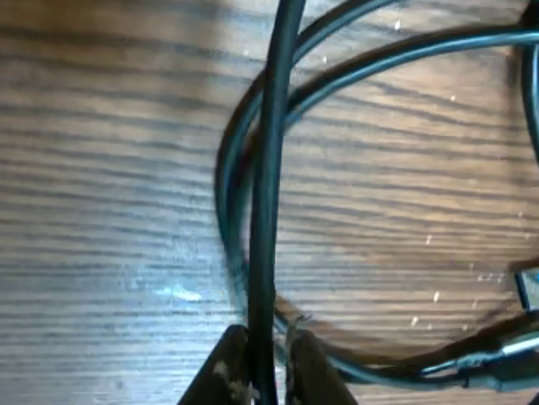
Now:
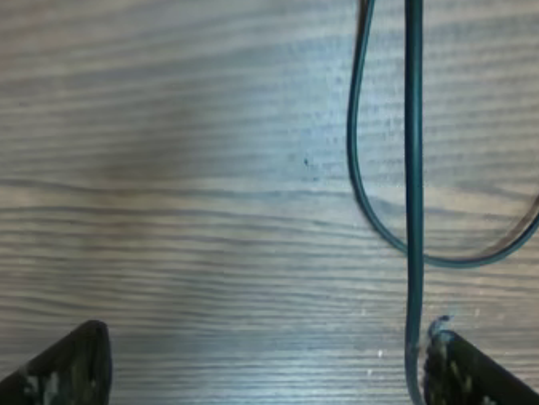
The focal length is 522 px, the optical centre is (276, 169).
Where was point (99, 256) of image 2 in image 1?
out of view
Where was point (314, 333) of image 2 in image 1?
[345, 269]
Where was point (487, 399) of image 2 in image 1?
on the gripper
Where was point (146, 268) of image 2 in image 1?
[49, 149]
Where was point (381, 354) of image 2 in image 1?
[438, 299]
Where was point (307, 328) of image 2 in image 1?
[337, 262]
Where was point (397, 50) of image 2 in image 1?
out of view
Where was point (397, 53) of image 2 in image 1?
out of view
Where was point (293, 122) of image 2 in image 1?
out of view
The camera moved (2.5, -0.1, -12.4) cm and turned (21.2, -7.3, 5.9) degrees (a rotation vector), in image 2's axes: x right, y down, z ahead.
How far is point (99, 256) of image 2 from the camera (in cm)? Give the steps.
Match in image 1: out of view, so can't triangulate
Depth: about 23.9 cm
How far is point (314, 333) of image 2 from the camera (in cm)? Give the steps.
Match in image 1: (345, 269)
Lens distortion: small
Corrected for the turn = (345, 269) rotated by (-21.2, 7.3, -5.9) degrees = (455, 489)
Shift in y = 489 - 333 = 156 px
Pixels from centre = 489 - 169 = 320 px
Depth = (focal length * move down - pixels from centre * move ahead) / shift = (522 * (-0.1) - 320 * (-12.4)) / 156 = (-52.2 - (-3968)) / 156 = 3915.8 / 156 = 25.1 cm
